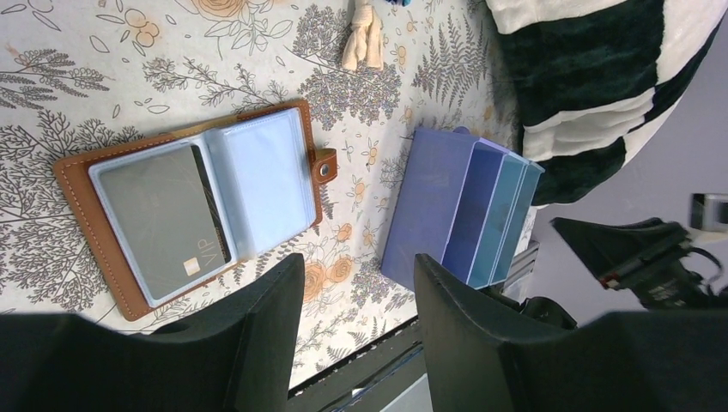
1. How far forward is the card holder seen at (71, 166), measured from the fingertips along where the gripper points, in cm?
The card holder seen at (71, 166) is 5.0 centimetres ahead.
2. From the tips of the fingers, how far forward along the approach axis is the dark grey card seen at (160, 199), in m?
Looks like 0.059 metres.
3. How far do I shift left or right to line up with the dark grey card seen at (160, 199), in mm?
Should be 116 millimetres to the left.
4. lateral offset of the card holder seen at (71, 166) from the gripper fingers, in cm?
Looks like 14.3 centimetres to the left.
